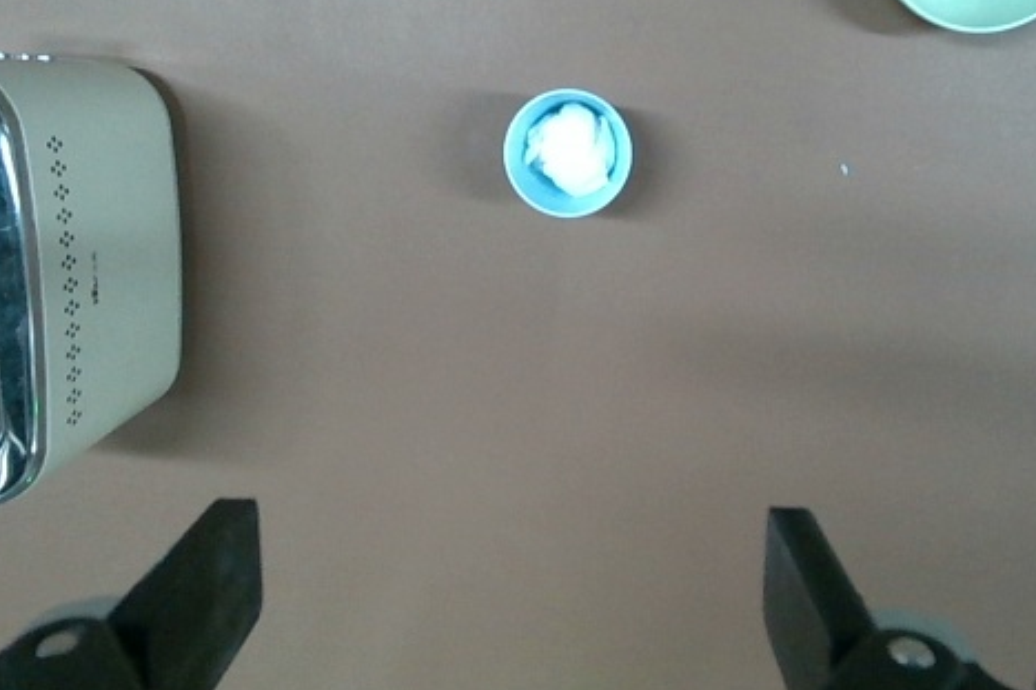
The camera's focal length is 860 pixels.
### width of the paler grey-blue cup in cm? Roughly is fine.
I'd say 8 cm.

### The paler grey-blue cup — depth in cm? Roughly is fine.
I'd estimate 56 cm.

